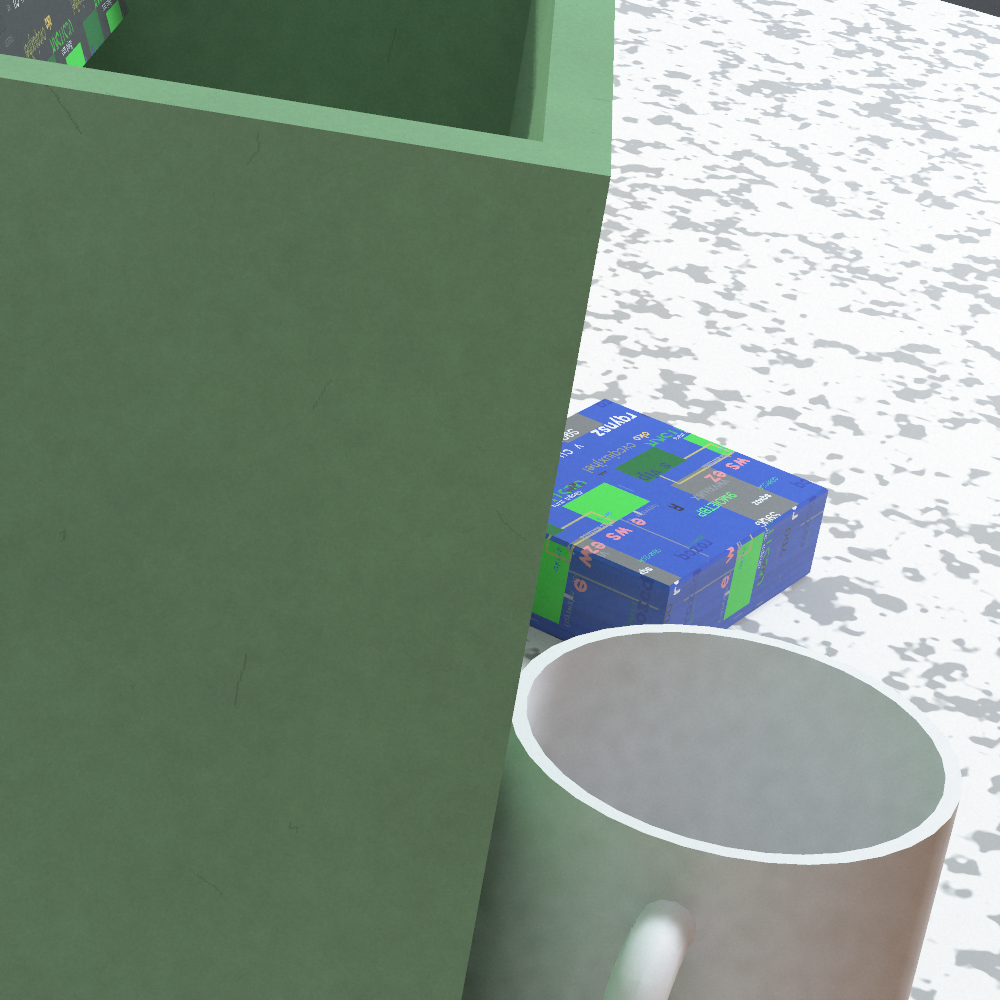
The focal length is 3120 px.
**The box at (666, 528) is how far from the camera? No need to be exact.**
76 centimeters

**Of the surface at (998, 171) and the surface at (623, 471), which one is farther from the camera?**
the surface at (998, 171)

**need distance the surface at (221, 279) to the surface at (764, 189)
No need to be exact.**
68 centimeters

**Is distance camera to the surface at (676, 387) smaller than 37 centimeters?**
no

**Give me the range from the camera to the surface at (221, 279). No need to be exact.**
40 centimeters

